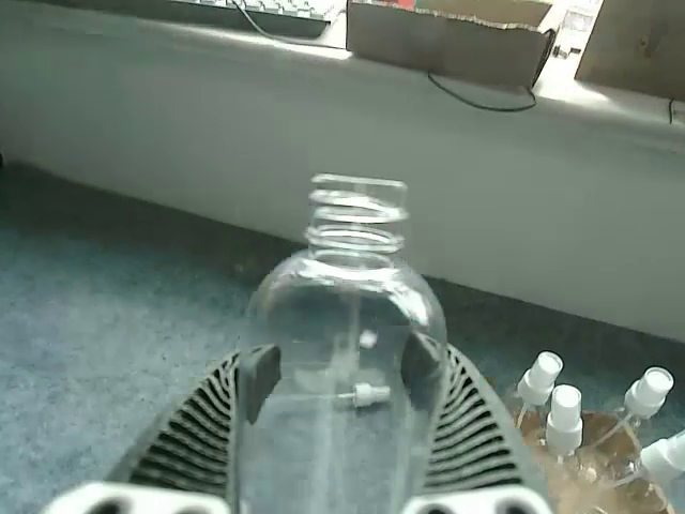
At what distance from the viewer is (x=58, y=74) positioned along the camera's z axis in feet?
2.046

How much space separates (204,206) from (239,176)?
87 mm

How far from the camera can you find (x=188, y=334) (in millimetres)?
513

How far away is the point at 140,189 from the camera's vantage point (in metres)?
0.697

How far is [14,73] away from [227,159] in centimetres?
32.3

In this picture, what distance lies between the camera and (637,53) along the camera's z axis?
1.376 feet

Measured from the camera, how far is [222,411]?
0.098m

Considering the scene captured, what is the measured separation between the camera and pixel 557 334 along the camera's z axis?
1.819 feet

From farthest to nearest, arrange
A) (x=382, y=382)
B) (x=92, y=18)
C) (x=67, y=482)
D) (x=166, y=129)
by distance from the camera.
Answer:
(x=166, y=129), (x=92, y=18), (x=67, y=482), (x=382, y=382)

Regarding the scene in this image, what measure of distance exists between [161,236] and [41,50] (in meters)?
0.274

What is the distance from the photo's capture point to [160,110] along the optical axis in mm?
604

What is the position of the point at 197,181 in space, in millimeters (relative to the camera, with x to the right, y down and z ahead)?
(-213, -103, 655)

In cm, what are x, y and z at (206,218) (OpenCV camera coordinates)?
(-21.0, -5.4, 68.0)

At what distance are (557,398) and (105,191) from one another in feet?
2.163

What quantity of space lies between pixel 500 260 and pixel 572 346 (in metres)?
0.123

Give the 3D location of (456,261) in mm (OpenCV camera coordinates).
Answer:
(125, 5, 594)

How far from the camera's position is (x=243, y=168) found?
2.024 ft

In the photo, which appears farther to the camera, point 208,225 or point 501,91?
point 208,225

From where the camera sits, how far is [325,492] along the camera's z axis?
0.353 feet

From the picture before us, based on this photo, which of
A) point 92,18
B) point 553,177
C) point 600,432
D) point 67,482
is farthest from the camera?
point 92,18

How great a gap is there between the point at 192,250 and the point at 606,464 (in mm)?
513

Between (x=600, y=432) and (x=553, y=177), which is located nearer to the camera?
(x=600, y=432)

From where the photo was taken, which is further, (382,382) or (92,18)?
(92,18)
